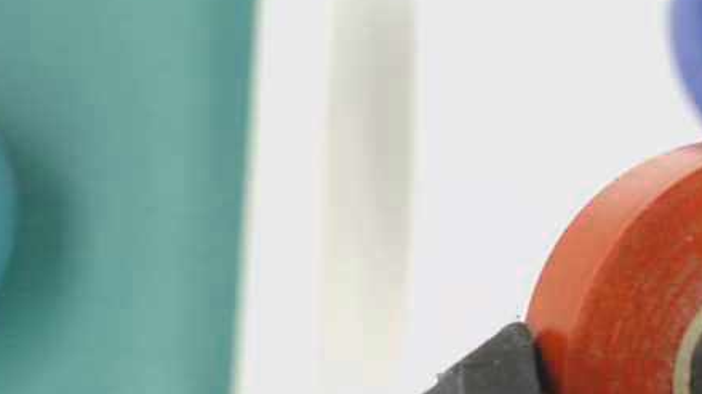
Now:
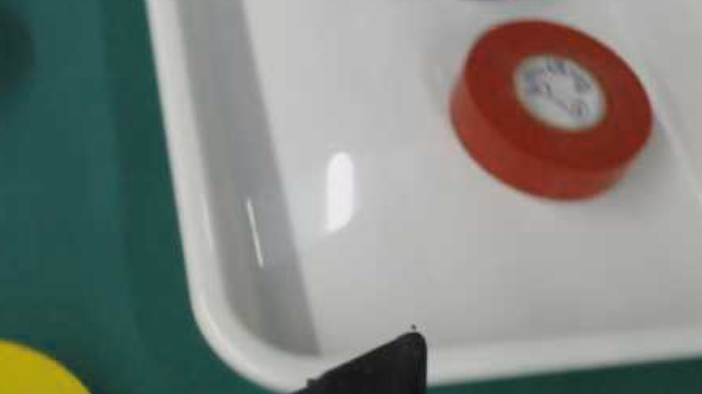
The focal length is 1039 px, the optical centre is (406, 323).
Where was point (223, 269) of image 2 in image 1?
out of view
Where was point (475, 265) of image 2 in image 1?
out of view
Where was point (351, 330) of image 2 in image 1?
out of view
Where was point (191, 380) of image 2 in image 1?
out of view
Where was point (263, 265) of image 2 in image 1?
out of view
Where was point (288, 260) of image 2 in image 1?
out of view
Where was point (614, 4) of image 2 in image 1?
out of view
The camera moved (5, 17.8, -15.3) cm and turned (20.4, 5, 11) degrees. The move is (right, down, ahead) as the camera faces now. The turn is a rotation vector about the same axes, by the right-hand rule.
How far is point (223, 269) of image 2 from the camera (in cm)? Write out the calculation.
Match in image 1: out of view, so can't triangulate
Depth ~ 28.4 cm
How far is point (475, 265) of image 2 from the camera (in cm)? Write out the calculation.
Match in image 1: out of view, so can't triangulate
Depth ~ 35.7 cm
